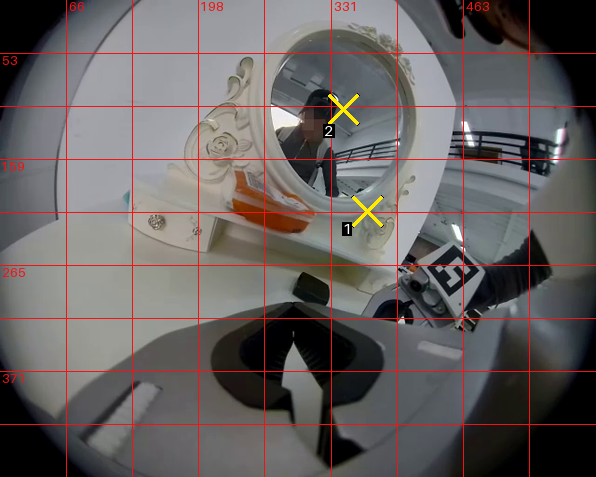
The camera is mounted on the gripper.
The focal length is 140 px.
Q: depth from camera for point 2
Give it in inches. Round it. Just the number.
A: 135
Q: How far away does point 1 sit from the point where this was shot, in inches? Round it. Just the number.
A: 15
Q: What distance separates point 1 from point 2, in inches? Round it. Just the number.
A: 206
